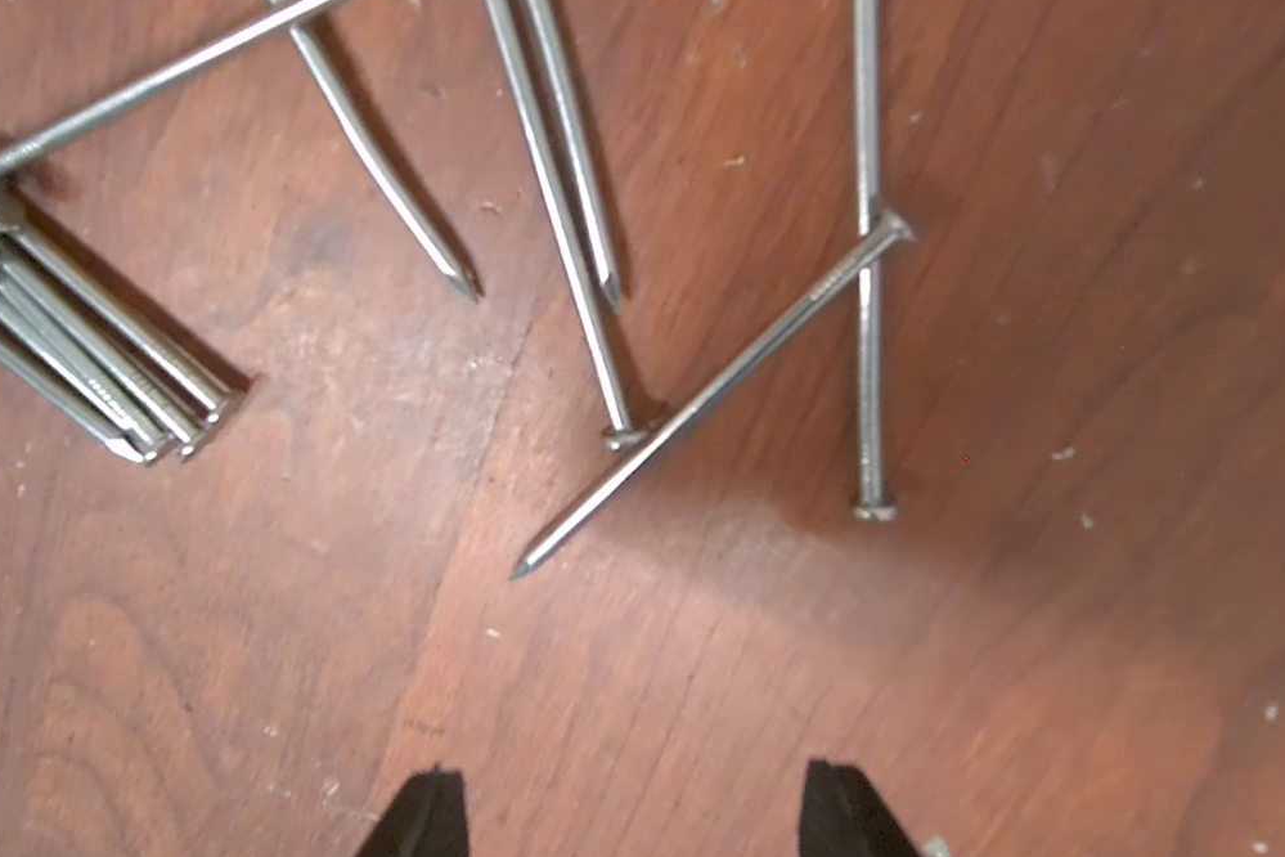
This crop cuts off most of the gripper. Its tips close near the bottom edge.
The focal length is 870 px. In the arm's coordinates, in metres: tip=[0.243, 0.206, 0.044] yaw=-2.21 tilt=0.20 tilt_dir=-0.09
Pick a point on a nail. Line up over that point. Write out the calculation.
Nail: at (892, 230)
Where the gripper would land: (670, 626)
Error right in the image ≈ 0.026 m
Error up in the image ≈ 0.058 m
Image right, in the arm's axes = (cos(yaw), sin(yaw)) = (cos(-2.21), sin(-2.21)) = (-0.597, -0.803)
Image up, in the arm's axes = (-sin(yaw), cos(yaw)) = (0.803, -0.597)
Move = error right × image right + error up × image up = 0.026 × (-0.597, -0.803) + 0.058 × (0.803, -0.597) = (0.031, -0.056) m
New position = tip + move = (0.243, 0.206) + (0.031, -0.056) = (0.274, 0.150) m
Length of the move = √(0.031² + (-0.056)²) = 0.064 m
Lined up to begin with (within 0.02 m)? 0.064 ≥ 0.02, so no
